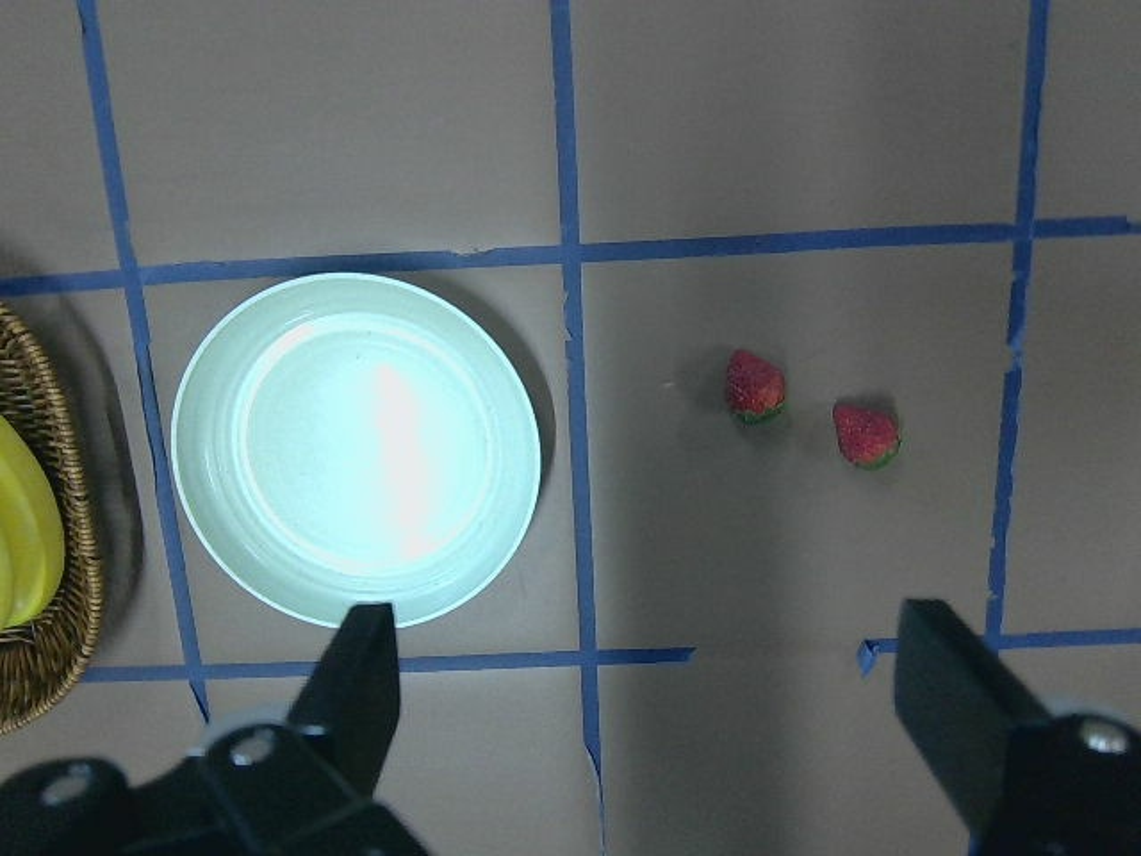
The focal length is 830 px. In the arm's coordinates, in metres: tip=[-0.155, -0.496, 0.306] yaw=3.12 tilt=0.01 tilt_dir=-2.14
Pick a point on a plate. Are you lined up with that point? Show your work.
Plate: at (353, 437)
Spot straight below the gripper: (615, 385)
Offset right in the picture ~ -0.144 m
Offset up in the picture ~ -0.026 m
Picture right, in the arm's axes = (cos(yaw), sin(yaw)) = (cos(3.12), sin(3.12)) = (-1.000, 0.022)
Picture up, in the arm's axes = (-sin(yaw), cos(yaw)) = (-0.022, -1.000)
Move = offset right * picture right + offset up * picture up = -0.144 * (-1.000, 0.022) + (-0.026) * (-0.022, -1.000) = (0.145, 0.023) m
Target = tip + move = (-0.155, -0.496) + (0.145, 0.023) = (-0.010, -0.473) m
Length of the move = sqrt(0.145**2 + 0.023**2) = 0.147 m
Lined up (within 0.02 m)? 0.147 >= 0.02, so no
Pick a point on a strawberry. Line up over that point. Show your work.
Strawberry: at (755, 382)
Spot straight below the gripper: (615, 385)
Offset right in the picture ~ 0.072 m
Offset up in the picture ~ 0.005 m
Picture right, in the arm's axes = (cos(yaw), sin(yaw)) = (cos(3.12), sin(3.12)) = (-1.000, 0.022)
Picture up, in the arm's axes = (-sin(yaw), cos(yaw)) = (-0.022, -1.000)
Move = offset right * picture right + offset up * picture up = 0.072 * (-1.000, 0.022) + 0.005 * (-0.022, -1.000) = (-0.072, -0.003) m
Target = tip + move = (-0.155, -0.496) + (-0.072, -0.003) = (-0.227, -0.499) m
Length of the move = sqrt((-0.072)**2 + (-0.003)**2) = 0.072 m
Lined up already (within 0.02 m)? 0.072 >= 0.02, so no
